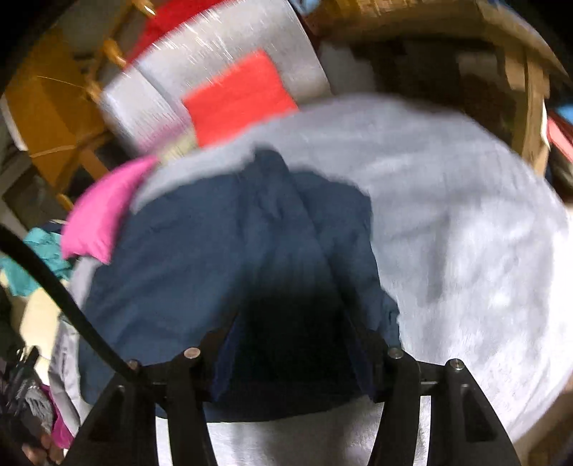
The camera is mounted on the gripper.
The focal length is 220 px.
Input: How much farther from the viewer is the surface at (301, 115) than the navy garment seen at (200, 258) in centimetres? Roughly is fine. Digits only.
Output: 33
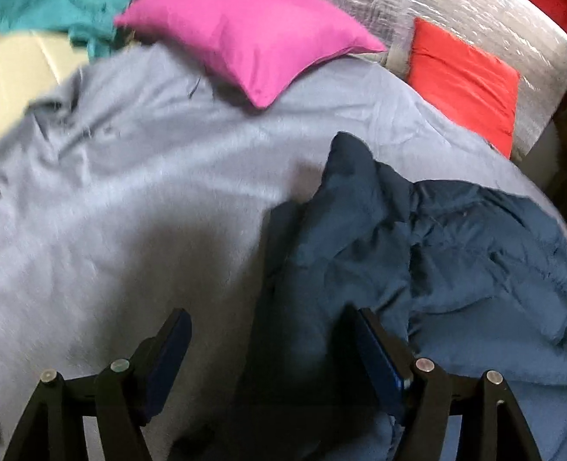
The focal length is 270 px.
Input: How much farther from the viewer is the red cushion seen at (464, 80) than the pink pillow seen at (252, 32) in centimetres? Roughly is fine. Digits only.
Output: 27
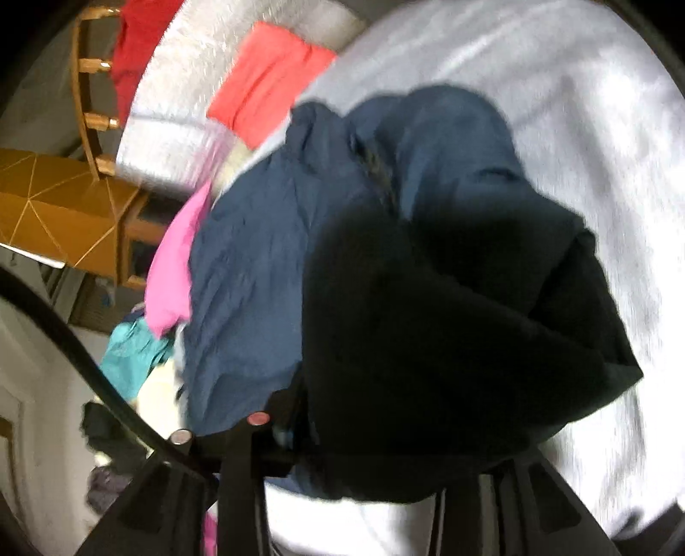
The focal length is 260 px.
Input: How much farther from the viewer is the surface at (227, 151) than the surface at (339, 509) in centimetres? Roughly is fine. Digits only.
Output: 70
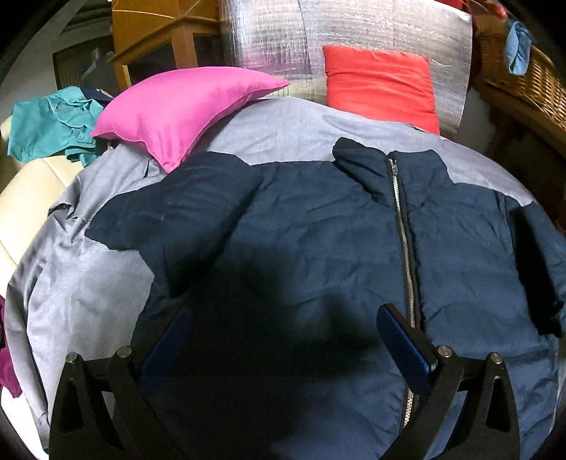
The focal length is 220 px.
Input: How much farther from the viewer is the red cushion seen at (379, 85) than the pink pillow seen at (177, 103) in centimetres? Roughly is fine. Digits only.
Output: 17
